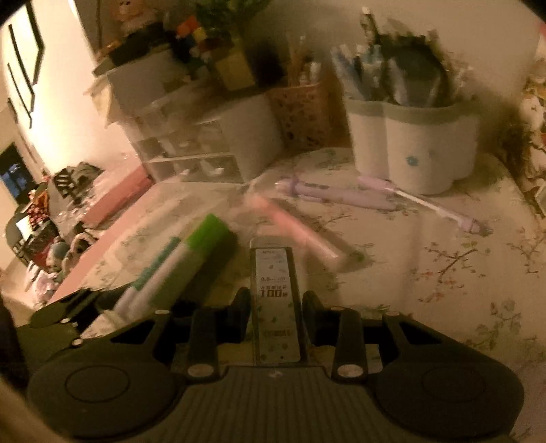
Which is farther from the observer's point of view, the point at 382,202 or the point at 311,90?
the point at 311,90

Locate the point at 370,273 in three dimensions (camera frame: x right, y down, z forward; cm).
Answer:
(7.2, 2.8, 18.3)

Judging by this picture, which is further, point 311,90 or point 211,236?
point 311,90

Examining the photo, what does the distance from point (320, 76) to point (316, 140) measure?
0.309 ft

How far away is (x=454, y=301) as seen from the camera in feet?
0.462

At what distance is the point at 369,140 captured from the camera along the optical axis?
0.228 meters

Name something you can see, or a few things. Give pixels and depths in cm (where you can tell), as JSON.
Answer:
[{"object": "pink pen", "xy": [297, 231], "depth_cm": 22.9}, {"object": "white pen holder", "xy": [410, 149], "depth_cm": 19.4}, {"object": "flat lead case", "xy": [276, 299]}]

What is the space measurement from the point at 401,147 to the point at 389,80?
0.208ft

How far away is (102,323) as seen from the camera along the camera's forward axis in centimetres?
22.0

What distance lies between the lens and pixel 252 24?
0.271 m

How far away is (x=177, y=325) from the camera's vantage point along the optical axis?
82 mm

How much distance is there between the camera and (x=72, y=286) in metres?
0.298

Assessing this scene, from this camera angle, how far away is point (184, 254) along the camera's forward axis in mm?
196

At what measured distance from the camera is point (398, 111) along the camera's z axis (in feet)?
0.584

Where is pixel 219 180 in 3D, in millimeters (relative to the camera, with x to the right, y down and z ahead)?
(-78, -80, 347)

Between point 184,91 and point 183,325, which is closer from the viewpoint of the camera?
point 183,325

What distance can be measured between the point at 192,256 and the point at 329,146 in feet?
0.788

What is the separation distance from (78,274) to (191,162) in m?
0.257
